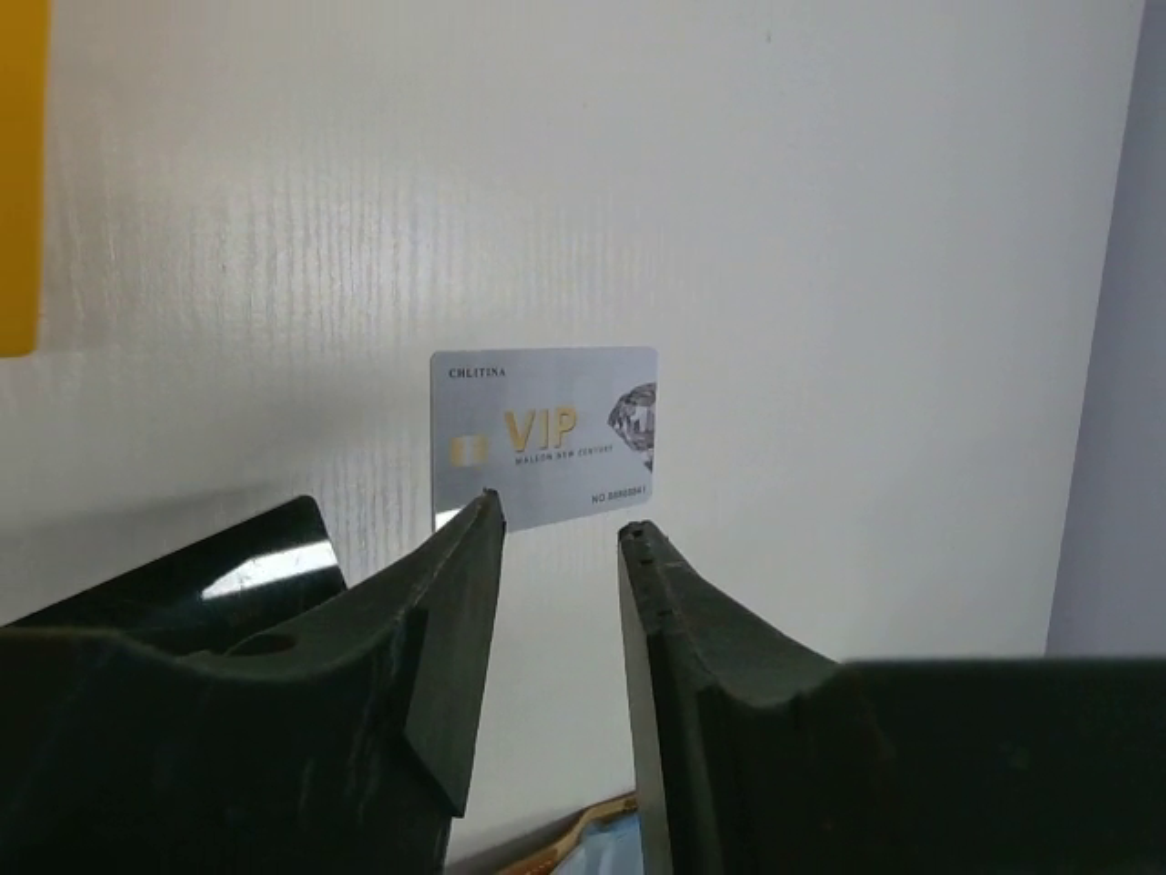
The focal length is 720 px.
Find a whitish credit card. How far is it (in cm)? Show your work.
Location: (543, 427)
Edges: (544, 350), (544, 524)
Size in the image = 524 - 350 = 174 px
Actual size: about 5.3 cm
Distance from the camera = focal length * actual size / size in the image = 720 * 5.3 / 174 = 21.9 cm
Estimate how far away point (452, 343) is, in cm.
19.0
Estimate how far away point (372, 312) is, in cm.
17.4
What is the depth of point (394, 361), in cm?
17.9
